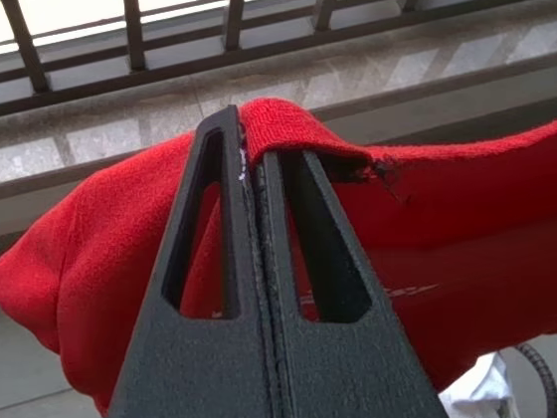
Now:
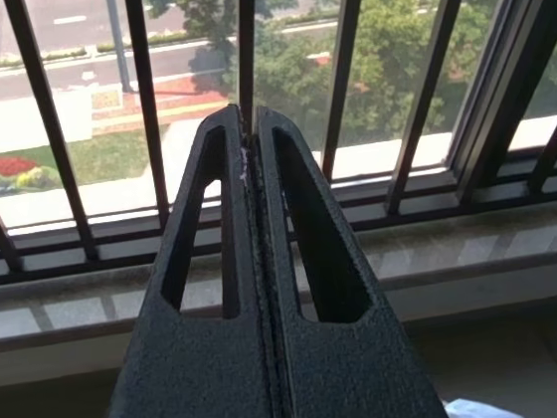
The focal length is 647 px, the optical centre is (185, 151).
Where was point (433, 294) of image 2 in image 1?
[365, 122]
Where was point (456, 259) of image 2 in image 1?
[394, 80]
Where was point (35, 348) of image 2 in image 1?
out of view
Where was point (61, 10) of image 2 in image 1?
out of view
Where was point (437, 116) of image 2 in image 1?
out of view
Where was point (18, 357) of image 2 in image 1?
out of view
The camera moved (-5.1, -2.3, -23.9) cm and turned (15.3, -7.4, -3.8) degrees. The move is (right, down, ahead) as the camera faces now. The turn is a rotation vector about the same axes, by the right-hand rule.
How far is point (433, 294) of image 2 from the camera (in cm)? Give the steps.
Same point in image 1: (365, 122)
Lens distortion: small
Without the rotation = (365, 122) rotated by (-15.3, 7.4, 3.8) degrees = (461, 316)
Disparity in x = 461 - 433 = 28 px
Pixels from centre = 461 - 185 = 276 px
Depth = (focal length * move right - pixels from centre * move ahead) / disparity = (647 * (-5.1) - 276 * (-23.9)) / 28 = (-3299.7 - (-6596.4)) / 28 = 3296.7 / 28 = 117.7 cm
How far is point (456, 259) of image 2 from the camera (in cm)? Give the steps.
Same point in image 1: (394, 80)
Lens distortion: small
Without the rotation = (394, 80) rotated by (-15.3, 7.4, 3.8) degrees = (492, 273)
Disparity in x = 492 - 456 = 36 px
Pixels from centre = 492 - 185 = 307 px
Depth = (focal length * move right - pixels from centre * move ahead) / disparity = (647 * (-5.1) - 307 * (-23.9)) / 36 = (-3299.7 - (-7337.3)) / 36 = 4037.6 / 36 = 112.2 cm
